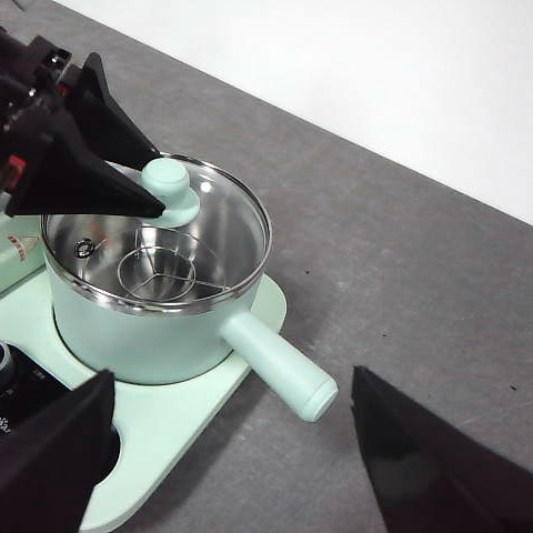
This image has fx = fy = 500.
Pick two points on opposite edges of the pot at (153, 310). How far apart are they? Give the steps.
Physical size: about 14.4 cm
Edges: (73, 351), (262, 275)
Apparent size = sqrt((262 - 73)^2 + (351 - 275)^2) = 204 px
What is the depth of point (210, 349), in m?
0.345
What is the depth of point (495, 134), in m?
0.637
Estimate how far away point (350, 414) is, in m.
0.428
